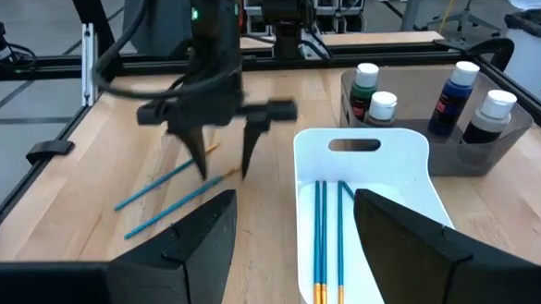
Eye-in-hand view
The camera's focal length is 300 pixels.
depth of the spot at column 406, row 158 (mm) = 329
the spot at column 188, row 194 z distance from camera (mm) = 367
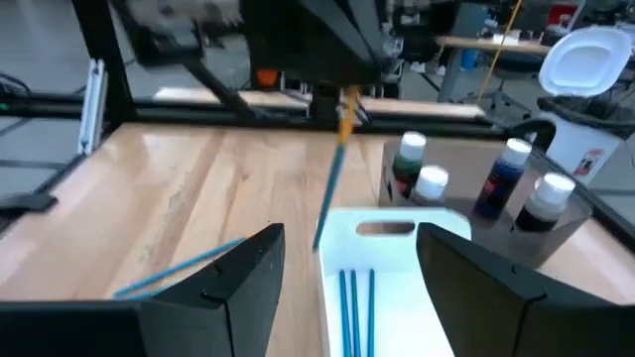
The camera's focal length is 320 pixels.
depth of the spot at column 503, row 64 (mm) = 2829
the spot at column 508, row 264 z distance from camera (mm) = 74
